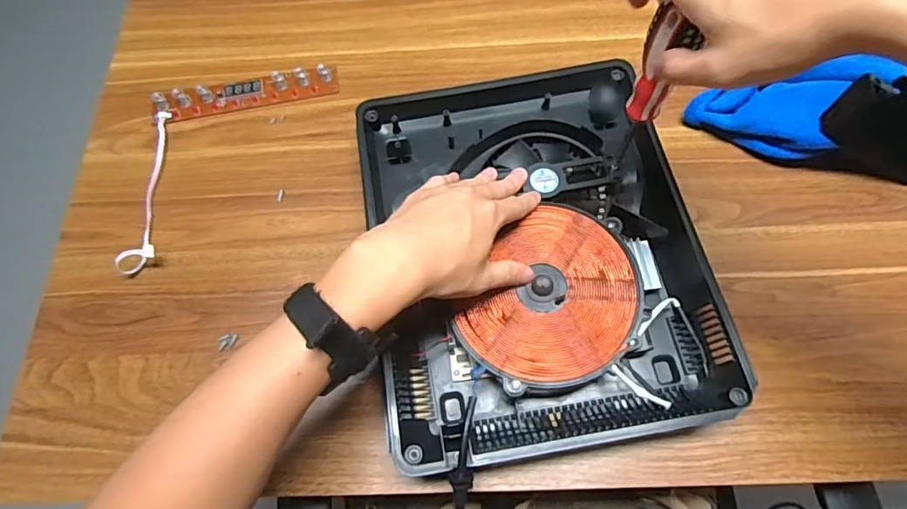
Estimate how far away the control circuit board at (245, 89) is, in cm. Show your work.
Endpoints: (152, 108), (337, 77)
True size ≈ 21.0 cm
Size in the image = √((337 − 152)² + (108 − 77)²) = 188 px
Focal length ≈ 520 px
Depth = focal length × true size ÷ size in the image = 520 × 21.0 ÷ 188 = 58.1 cm
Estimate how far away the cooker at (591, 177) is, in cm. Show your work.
Endpoints: (516, 77), (579, 449)
True size ≈ 34.1 cm
Size in the image = √((579 − 516)² + (449 − 77)²) = 377 px
Depth = focal length × true size ÷ size in the image = 520 × 34.1 ÷ 377 = 47.0 cm
